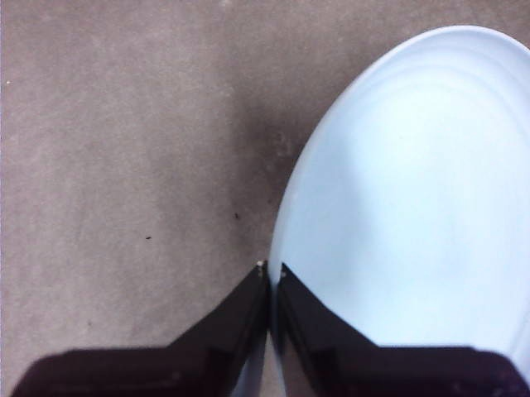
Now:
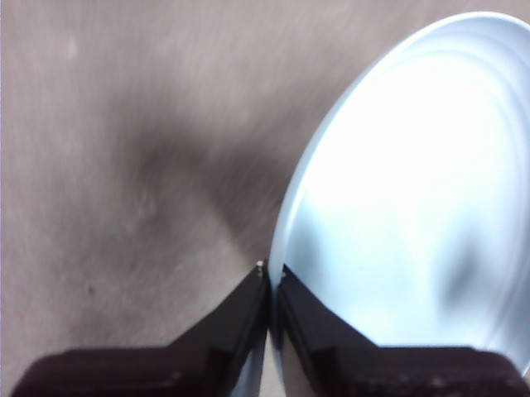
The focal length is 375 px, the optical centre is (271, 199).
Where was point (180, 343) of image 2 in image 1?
on the gripper
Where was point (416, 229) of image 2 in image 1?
out of view
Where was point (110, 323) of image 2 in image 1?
[251, 248]
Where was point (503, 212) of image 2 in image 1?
out of view
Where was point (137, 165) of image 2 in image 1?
[277, 119]
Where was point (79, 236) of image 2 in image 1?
[229, 176]
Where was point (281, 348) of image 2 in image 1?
on the gripper
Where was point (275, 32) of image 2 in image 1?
out of view
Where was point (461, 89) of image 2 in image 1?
out of view
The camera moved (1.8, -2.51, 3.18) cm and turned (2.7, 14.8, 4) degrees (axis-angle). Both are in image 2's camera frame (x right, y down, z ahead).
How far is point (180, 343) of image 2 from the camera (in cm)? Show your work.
Same point in image 1: it moves with the camera, so can't triangulate
Depth by eye ≈ 8.0 cm
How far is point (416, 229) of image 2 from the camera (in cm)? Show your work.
Same point in image 1: out of view, so can't triangulate
Depth by eye ≈ 18.1 cm
